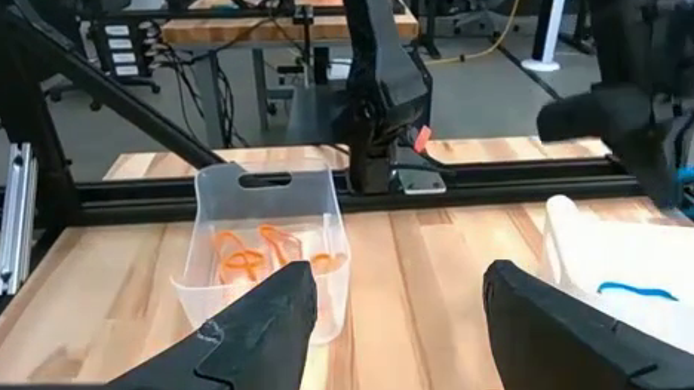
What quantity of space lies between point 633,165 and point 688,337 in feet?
0.429

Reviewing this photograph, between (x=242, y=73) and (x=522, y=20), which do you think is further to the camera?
(x=522, y=20)

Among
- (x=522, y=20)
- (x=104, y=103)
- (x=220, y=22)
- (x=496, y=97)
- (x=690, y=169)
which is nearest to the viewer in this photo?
(x=104, y=103)

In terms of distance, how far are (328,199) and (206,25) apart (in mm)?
1373

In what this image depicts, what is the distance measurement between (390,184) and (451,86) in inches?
122.63

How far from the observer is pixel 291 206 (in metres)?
0.549

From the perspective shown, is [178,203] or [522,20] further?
[522,20]

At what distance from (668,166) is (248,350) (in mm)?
361

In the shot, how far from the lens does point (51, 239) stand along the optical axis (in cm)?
55.0

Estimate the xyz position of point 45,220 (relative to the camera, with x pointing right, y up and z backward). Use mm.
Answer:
(-345, -29, -559)

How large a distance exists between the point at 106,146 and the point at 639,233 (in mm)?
2955

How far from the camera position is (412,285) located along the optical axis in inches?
18.30

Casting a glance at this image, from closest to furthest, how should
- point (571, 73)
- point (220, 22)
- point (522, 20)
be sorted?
1. point (220, 22)
2. point (571, 73)
3. point (522, 20)

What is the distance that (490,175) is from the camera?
2.022 feet

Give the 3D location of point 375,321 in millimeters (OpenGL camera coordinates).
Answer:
(26, -111, -426)

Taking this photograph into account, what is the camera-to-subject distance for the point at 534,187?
0.587 meters

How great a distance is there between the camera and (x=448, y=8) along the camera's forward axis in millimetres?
4376

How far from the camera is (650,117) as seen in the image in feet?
1.000

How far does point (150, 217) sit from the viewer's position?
0.572 meters

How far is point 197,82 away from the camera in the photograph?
1.749 m

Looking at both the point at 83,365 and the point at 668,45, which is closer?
the point at 668,45

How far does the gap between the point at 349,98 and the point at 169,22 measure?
4.707 feet

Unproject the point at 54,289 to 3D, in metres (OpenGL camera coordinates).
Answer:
(-0.285, -0.092, -0.474)
